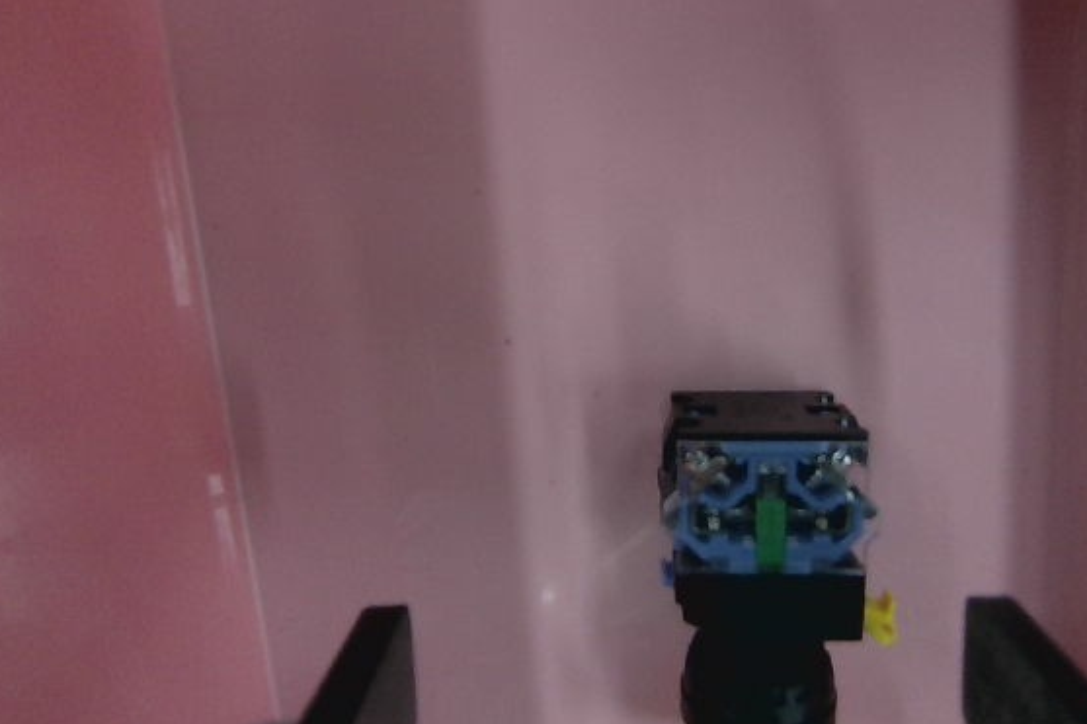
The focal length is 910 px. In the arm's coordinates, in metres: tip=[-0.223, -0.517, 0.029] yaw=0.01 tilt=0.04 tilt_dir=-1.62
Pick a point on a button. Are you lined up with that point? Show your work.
Button: pixel (765, 527)
Going straight down, the gripper lands at: (682, 622)
Offset right in the picture ≈ 0.014 m
Offset up in the picture ≈ 0.019 m
Picture right, in the arm's axes = (cos(yaw), sin(yaw)) = (cos(0.01), sin(0.01)) = (1.000, 0.010)
Picture up, in the arm's axes = (-sin(yaw), cos(yaw)) = (-0.010, 1.000)
Move = offset right × picture right + offset up × picture up = 0.014 × (1.000, 0.010) + 0.019 × (-0.010, 1.000) = (0.014, 0.019) m
New position = tip + move = (-0.223, -0.517) + (0.014, 0.019) = (-0.209, -0.498) m
Distance to move = √(0.014² + 0.019²) = 0.024 m
Lined up (within 0.02 m)? 0.024 ≥ 0.02, so no
